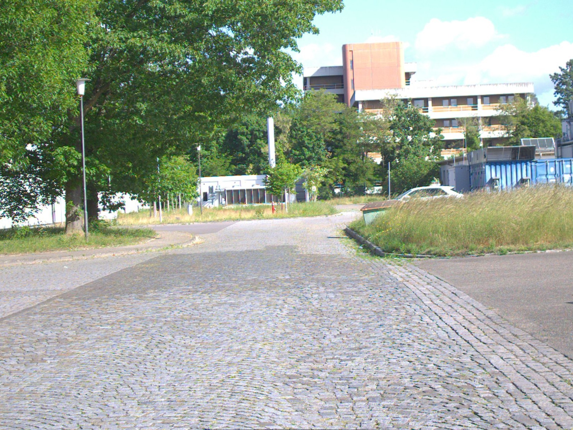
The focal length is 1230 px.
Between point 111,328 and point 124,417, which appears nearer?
point 124,417

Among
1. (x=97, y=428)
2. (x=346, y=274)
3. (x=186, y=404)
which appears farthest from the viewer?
(x=346, y=274)

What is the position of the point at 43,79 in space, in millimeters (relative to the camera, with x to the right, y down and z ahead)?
(-6573, -3645, 33123)

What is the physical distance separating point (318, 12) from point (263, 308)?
25.7 meters

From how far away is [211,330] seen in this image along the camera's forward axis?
546 inches

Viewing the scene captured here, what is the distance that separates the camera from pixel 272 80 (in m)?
44.0

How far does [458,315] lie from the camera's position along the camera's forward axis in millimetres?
15015

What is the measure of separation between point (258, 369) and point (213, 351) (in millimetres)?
1347

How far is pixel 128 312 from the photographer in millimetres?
16252

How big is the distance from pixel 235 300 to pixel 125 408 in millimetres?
8995

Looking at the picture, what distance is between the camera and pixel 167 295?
19.2 m

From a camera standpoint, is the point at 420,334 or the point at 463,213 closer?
the point at 420,334

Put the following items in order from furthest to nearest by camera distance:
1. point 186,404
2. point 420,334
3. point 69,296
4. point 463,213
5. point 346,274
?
point 463,213
point 346,274
point 69,296
point 420,334
point 186,404

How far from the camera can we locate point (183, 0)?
4850 centimetres

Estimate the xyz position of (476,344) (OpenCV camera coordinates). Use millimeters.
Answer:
(1893, 1278, 12218)

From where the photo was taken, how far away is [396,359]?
36.6ft

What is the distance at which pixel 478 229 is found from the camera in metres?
28.4

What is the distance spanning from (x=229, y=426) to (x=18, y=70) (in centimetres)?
2458

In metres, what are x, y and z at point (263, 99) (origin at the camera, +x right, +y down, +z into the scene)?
(-0.83, -4.17, 44.65)

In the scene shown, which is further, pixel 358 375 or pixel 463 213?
pixel 463 213

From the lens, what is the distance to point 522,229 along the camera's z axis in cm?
2751

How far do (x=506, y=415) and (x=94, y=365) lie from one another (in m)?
4.36

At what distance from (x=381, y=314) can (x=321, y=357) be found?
3816 mm
